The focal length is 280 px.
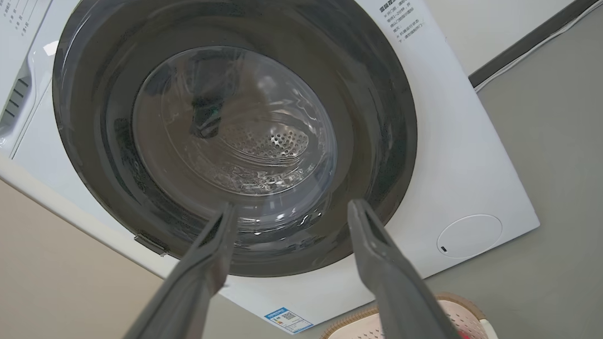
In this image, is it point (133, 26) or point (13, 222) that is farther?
point (13, 222)

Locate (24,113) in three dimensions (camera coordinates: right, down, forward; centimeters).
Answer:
(-40.0, -8.0, 36.3)

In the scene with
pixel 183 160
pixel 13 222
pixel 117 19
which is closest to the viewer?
pixel 117 19

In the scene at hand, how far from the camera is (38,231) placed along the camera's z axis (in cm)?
83.6

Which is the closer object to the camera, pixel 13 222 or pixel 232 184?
pixel 232 184

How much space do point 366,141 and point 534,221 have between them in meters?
0.333

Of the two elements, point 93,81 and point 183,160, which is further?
point 183,160

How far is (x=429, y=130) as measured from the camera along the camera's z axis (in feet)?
1.189

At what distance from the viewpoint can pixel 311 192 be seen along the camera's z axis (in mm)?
441

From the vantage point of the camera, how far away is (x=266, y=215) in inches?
18.70

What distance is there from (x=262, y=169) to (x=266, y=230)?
0.107m

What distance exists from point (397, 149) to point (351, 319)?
29.2 cm

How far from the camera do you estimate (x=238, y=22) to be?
277 millimetres

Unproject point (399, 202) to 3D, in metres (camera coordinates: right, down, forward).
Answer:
(0.138, 0.046, 0.393)

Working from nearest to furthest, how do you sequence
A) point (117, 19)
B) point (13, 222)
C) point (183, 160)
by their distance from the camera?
point (117, 19) < point (183, 160) < point (13, 222)

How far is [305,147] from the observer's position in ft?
1.389

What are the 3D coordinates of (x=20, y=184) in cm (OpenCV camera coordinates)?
(-87.7, 4.7, 79.1)

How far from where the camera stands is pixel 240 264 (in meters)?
0.488

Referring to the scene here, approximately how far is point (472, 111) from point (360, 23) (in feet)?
0.624

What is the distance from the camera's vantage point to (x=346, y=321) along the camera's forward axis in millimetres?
456

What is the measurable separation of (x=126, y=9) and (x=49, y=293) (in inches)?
44.03

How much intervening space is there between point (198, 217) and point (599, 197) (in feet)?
2.143

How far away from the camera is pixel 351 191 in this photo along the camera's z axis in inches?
15.74
